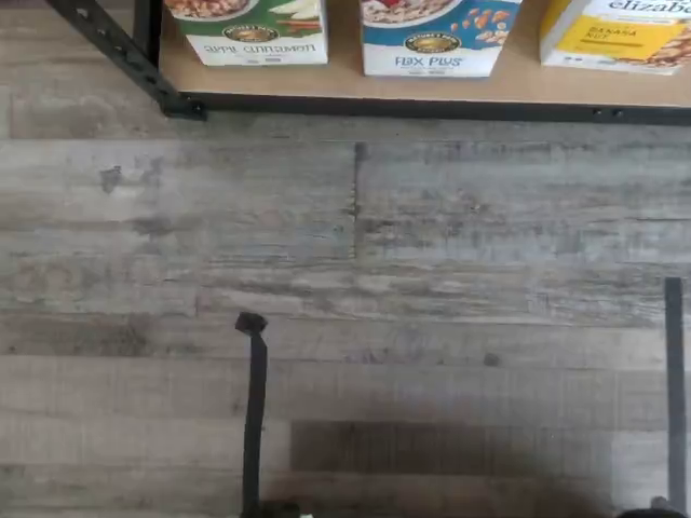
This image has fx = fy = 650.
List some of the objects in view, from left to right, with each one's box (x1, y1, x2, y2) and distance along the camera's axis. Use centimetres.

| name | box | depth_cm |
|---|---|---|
| green cereal box | [165, 0, 327, 66] | 57.8 |
| blue cereal box | [361, 0, 520, 78] | 56.7 |
| yellow white cereal box | [540, 0, 691, 74] | 56.7 |

